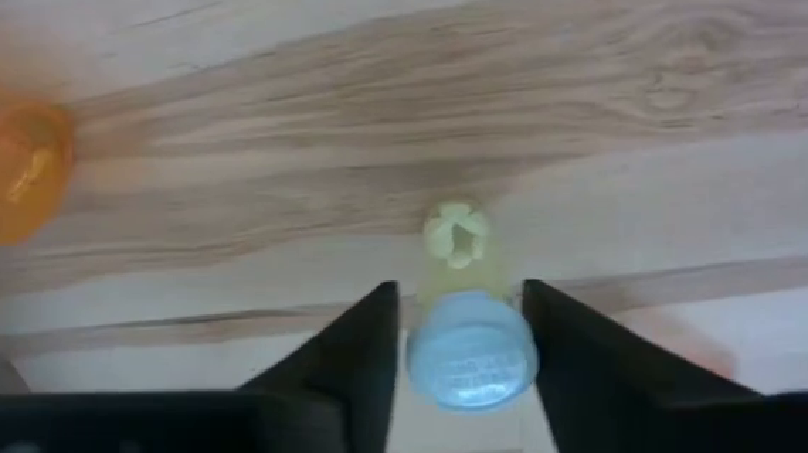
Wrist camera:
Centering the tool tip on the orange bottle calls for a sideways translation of 117 mm left.
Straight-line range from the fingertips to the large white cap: 23 mm.
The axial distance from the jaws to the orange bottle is 24 mm.
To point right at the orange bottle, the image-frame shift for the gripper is up.
